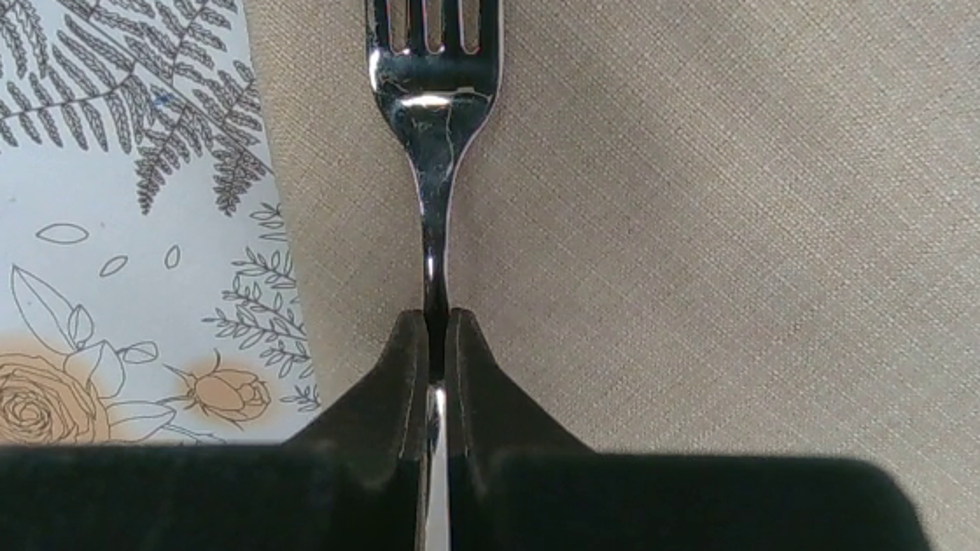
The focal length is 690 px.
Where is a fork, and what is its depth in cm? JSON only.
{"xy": [436, 93], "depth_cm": 13.1}
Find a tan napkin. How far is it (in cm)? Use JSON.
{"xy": [732, 219], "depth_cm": 14.7}
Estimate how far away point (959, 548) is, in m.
0.18
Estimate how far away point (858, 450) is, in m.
0.17
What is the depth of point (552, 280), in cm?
15.6
